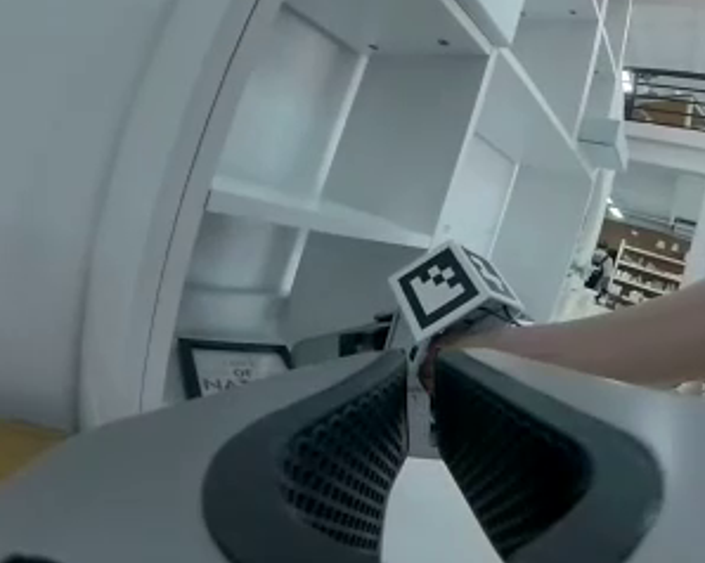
### is the spot at pixel [313, 448] nearer to camera compared to the spot at pixel [644, 55]
Yes

### between the spot at pixel [308, 166] and the spot at pixel [585, 197] which is further from camera
Answer in a sentence.
I'd go with the spot at pixel [585, 197].

### From this vantage point, how far off is the spot at pixel [561, 102]? Roughly is fine. Answer in a sentence.
That's 63 centimeters.

### What's the straight distance from the spot at pixel [673, 55] over to the spot at pixel [644, 55]? Roughly is fine. Answer in a sentence.
The distance is about 46 centimeters.

